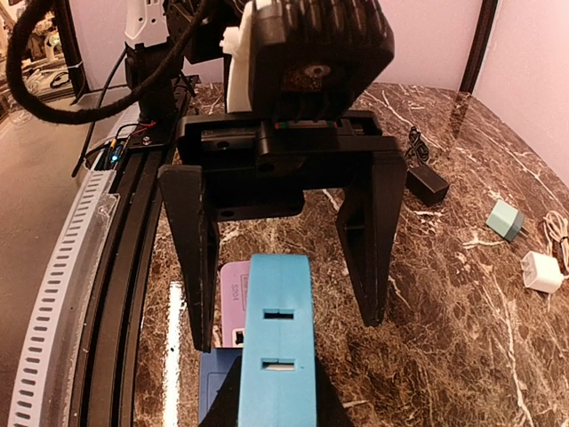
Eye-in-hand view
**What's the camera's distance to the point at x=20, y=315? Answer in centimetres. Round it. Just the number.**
22

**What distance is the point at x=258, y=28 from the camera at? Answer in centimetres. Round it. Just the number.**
7

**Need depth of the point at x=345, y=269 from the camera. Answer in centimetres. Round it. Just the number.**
29

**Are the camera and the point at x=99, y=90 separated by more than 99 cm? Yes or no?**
no

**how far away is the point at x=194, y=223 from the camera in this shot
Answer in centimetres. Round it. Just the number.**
12

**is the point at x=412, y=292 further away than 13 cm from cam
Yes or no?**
yes

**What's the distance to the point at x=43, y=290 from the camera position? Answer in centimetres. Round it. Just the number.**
25

